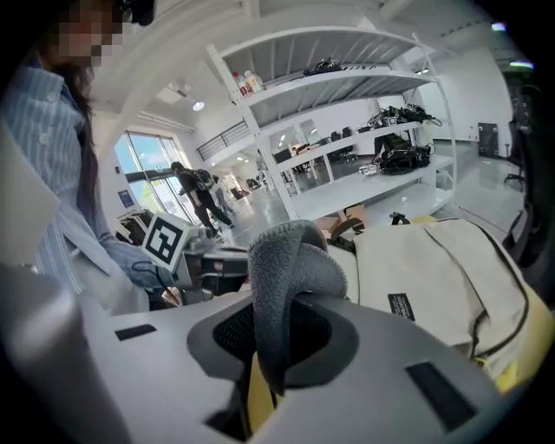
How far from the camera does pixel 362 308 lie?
0.060 m

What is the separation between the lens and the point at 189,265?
0.146 metres

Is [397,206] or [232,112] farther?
[232,112]

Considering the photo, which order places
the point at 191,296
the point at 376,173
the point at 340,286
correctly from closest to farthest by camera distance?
the point at 340,286
the point at 191,296
the point at 376,173

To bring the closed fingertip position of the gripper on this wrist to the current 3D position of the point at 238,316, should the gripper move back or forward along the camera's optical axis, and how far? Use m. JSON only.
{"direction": "back", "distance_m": 0.039}

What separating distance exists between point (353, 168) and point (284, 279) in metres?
3.997

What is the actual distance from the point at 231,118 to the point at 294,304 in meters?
7.112

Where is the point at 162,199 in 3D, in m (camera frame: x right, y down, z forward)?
(-3.835, -0.848, 3.552)

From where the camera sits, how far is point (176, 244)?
140 mm

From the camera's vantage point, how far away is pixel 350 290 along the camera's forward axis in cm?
17.5

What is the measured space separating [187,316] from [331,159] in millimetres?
5605

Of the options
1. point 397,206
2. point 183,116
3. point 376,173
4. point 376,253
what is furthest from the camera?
point 183,116

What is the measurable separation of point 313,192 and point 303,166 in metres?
4.432

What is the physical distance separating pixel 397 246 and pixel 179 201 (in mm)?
5656

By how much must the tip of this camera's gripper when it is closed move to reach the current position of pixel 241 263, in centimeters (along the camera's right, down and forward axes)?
(-4.2, 0.1, 7.1)

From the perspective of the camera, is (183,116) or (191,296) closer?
(191,296)

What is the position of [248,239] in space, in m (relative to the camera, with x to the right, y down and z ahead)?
(-0.440, 0.231, 2.012)

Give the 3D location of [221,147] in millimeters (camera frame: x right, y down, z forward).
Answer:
(-2726, -3828, 5668)

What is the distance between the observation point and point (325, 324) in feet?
0.200

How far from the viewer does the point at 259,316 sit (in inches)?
2.88

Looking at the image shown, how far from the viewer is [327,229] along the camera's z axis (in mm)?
1212

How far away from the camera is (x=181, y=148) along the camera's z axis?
465.6 centimetres

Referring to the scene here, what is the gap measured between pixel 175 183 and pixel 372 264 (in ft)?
19.736

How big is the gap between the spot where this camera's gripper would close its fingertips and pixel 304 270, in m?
0.041

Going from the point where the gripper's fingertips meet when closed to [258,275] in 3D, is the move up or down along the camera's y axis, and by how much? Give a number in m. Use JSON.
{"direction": "up", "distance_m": 0.023}

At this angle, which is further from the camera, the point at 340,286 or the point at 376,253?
the point at 376,253

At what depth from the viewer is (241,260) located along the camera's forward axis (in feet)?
0.582
